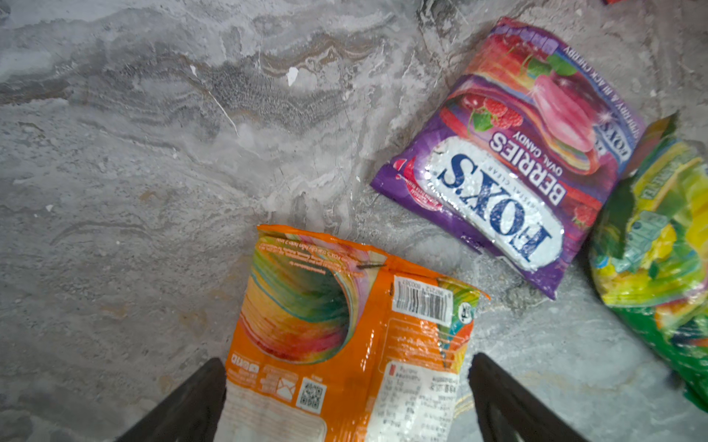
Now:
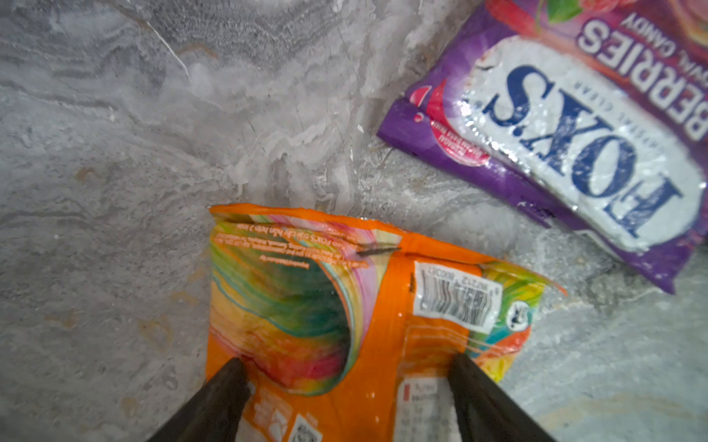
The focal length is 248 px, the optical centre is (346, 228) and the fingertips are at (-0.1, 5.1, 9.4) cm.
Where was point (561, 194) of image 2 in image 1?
[484, 232]
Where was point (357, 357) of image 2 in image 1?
[356, 332]
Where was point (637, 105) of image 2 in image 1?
[522, 182]
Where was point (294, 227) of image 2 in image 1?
[315, 245]
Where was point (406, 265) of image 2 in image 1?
[388, 277]
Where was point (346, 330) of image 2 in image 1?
[346, 317]
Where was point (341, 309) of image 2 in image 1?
[344, 302]
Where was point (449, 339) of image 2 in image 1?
[416, 329]
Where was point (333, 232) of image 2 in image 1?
[341, 250]
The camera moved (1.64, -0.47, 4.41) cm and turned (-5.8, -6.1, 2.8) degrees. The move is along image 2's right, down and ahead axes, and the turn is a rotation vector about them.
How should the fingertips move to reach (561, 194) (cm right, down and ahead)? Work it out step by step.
Same point in image 1: (484, 232)
Lens distortion: small
Corrected for the turn = (484, 232) rotated by (5.8, 6.1, -2.8) degrees = (521, 198)
Disparity in x = 521 - 561 = -40 px
Pixels from centre = 521 - 346 = 175 px
Depth = (focal length * move right - pixels from centre * move ahead) / disparity = (248 * 1.64 - 175 * 4.41) / (-40) = (406.72 - 771.75) / (-40) = -365.03 / (-40) = 9.1 cm
Right of the camera = (x - centre x) * depth / focal length = (561 - 346) * 9.1 / 248 = 7.9 cm
Down from the camera = (y - centre y) * depth / focal length = (194 - 228) * 9.1 / 248 = -1.2 cm
From the fingertips = (right, down, depth) - fingertips = (7.9, -1.2, 9.1) - (-0.1, 5.1, 9.4) = (8.0, -6.3, -0.3) cm
Would closing now pinch that exact spot? no
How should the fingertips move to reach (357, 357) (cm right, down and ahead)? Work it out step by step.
Same point in image 1: (356, 332)
Lens distortion: small
Corrected for the turn = (356, 332) rotated by (5.8, 6.1, -2.8) degrees = (386, 303)
Disparity in y = 303 - 357 = -54 px
Pixels from centre = 303 - 228 = 75 px
Depth = (focal length * move down - pixels from centre * move ahead) / disparity = (248 * (-0.47) - 75 * 4.41) / (-54) = (-116.56 - 330.75) / (-54) = -447.31 / (-54) = 8.3 cm
Right of the camera ~ 0.3 cm
Down from the camera ~ 4.1 cm
From the fingertips = (right, down, depth) - fingertips = (0.3, 4.1, 8.3) - (-0.1, 5.1, 9.4) = (0.4, -1.0, -1.1) cm
Would closing now pinch that exact spot? maybe
